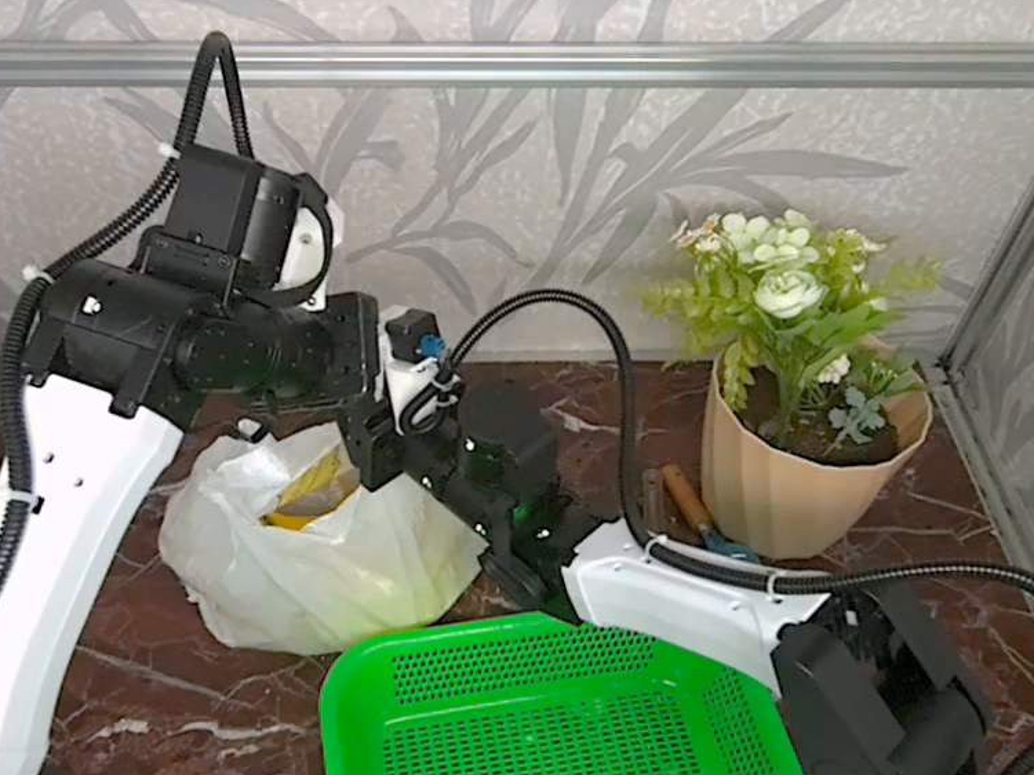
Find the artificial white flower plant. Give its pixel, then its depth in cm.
(790, 309), 85.7 cm
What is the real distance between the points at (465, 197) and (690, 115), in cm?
24.7
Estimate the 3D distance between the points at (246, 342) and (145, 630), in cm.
53.6
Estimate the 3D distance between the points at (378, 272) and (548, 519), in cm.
52.9
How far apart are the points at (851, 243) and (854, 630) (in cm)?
41.0
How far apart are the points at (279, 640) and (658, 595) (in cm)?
41.0
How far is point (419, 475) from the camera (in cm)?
77.6
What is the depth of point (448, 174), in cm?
107.9
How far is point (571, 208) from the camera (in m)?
1.114
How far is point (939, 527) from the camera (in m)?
1.079
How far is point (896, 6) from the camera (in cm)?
94.1
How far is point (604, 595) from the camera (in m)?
0.668
